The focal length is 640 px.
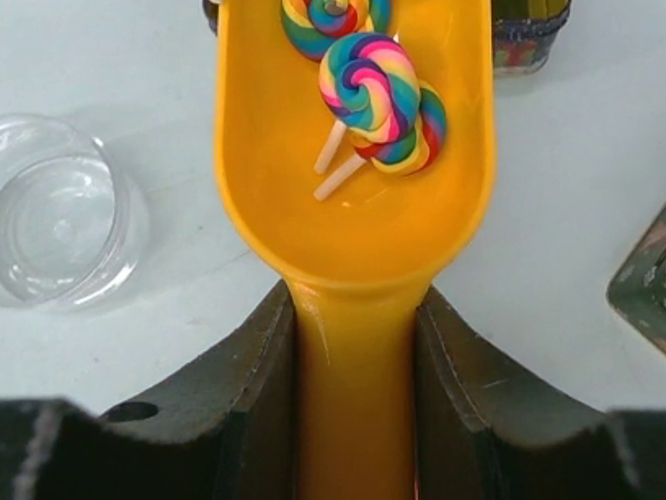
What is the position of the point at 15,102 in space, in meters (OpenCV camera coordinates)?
(-0.167, -0.078, 0.337)

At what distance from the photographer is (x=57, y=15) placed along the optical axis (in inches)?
13.65

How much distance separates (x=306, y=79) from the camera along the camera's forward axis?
148 mm

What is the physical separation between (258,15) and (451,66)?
0.05 metres

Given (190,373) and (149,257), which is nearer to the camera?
(190,373)

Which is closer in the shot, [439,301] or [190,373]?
[190,373]

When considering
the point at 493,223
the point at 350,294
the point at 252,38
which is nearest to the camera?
the point at 350,294

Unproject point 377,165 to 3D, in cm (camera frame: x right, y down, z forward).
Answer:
(1.0, -1.8, 13.9)

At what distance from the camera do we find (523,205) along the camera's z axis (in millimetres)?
347

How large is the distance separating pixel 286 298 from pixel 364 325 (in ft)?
0.06

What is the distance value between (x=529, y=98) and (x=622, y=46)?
0.07 metres

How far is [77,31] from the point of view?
0.35 m

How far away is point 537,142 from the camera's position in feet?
1.16

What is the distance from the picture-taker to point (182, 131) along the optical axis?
341mm

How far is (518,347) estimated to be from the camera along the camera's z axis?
33.3 centimetres

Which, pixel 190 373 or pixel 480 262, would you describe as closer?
pixel 190 373

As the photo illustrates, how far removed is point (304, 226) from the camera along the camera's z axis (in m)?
0.14

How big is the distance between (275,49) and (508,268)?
229mm

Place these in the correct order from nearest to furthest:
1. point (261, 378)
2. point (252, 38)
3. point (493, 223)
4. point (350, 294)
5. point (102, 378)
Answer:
point (261, 378), point (350, 294), point (252, 38), point (102, 378), point (493, 223)

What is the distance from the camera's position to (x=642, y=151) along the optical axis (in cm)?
35.8

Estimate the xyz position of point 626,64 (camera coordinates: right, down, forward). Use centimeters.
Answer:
(17.5, -11.0, 36.7)

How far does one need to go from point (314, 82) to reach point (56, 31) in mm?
258

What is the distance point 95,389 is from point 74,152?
0.12 meters
